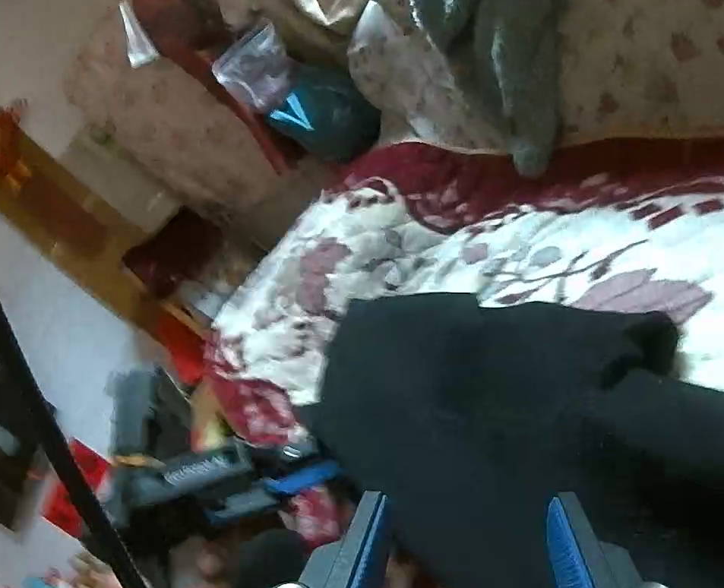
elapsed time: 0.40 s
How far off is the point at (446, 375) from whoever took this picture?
23.9 cm
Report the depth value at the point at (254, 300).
75.2 cm
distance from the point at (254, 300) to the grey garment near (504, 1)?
55.9 cm
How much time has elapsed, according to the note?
The elapsed time is 0.40 s.
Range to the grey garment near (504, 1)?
44.0 cm
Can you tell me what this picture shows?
A dark garment lies on a floral bedspread in a cluttered room, with blue-padded gripper jaws at the bottom edge and part of a robot arm at the left.
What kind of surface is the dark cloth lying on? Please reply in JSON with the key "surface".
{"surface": "a bed or similar soft surface with a white and dark red floral cover"}
